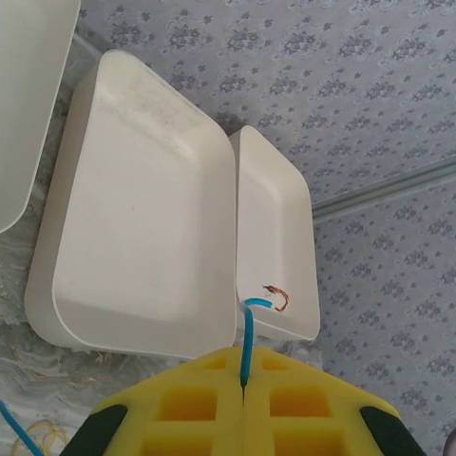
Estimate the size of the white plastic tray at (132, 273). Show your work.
True span ≈ 36.3 cm
Edge pixels: (126, 351), (154, 73)
Span in the image = √((154 − 126)² + (351 − 73)²) = 279 px
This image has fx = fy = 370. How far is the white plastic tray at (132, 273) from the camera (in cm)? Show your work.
Depth = focal length × true span / span in the image = 370 × 36.3 / 279 = 48.1 cm
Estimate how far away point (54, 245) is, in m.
0.334
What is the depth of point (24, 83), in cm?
41.3
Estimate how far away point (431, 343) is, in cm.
76.9
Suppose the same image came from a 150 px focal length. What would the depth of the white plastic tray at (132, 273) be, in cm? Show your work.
Depth = focal length × true span / span in the image = 150 × 36.3 / 279 = 19.5 cm
